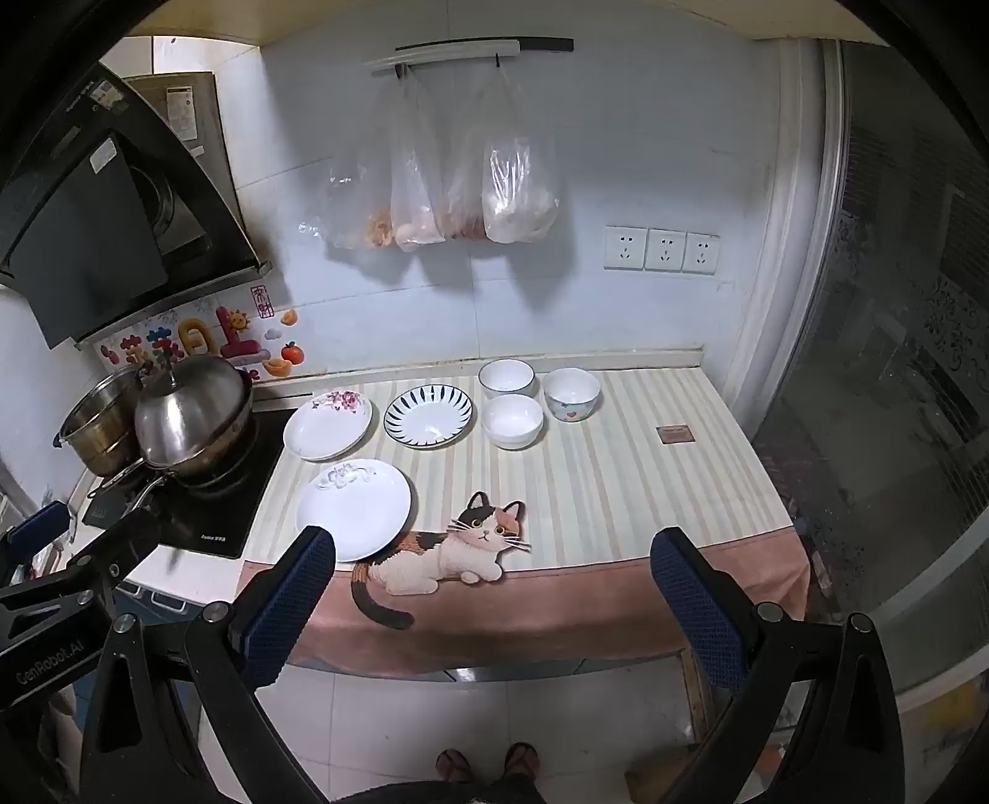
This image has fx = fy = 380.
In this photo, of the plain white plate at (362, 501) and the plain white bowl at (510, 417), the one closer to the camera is the plain white plate.
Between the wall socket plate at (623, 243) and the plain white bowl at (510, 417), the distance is 42 centimeters.
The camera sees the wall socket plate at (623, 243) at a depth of 66 centimeters.
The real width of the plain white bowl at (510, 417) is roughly 12 centimeters.
